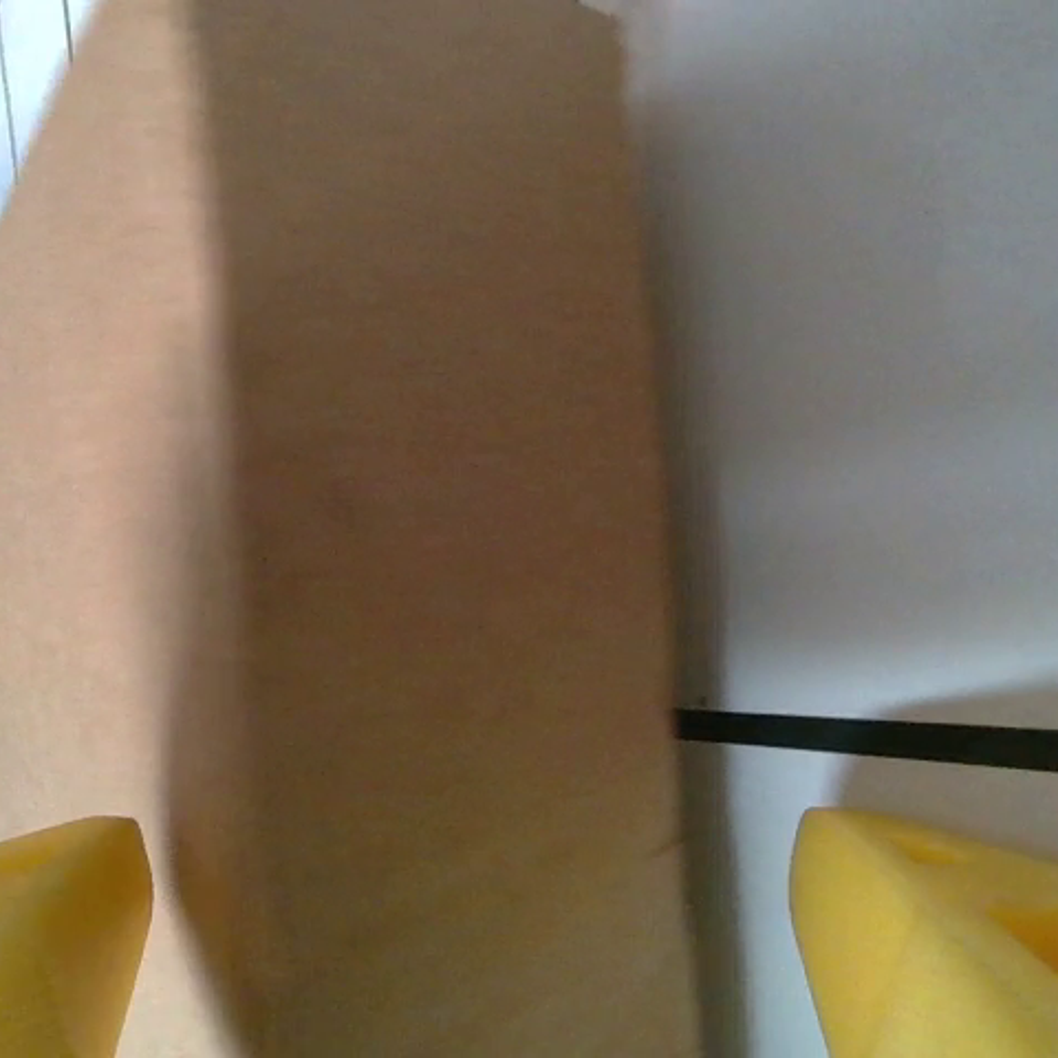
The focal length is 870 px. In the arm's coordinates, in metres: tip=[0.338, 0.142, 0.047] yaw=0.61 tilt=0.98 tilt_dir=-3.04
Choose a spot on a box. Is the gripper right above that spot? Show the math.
Box: at (408, 552)
Going straight down, the gripper lands at: (470, 859)
Offset right in the picture ~ 0.002 m
Offset up in the picture ~ 0.033 m
Picture right, in the arm's axes = (cos(yaw), sin(yaw)) = (cos(0.61), sin(0.61)) = (0.820, 0.573)
Picture up, in the arm's axes = (-sin(yaw), cos(yaw)) = (-0.573, 0.820)
Move = offset right * picture right + offset up * picture up = 0.002 * (0.820, 0.573) + 0.033 * (-0.573, 0.820) = (-0.017, 0.028) m
Target = tip + move = (0.338, 0.142) + (-0.017, 0.028) = (0.321, 0.170) m
Length of the move = sqrt((-0.017)**2 + 0.028**2) = 0.033 m
Lined up (within 0.02 m)? 0.033 >= 0.02, so no
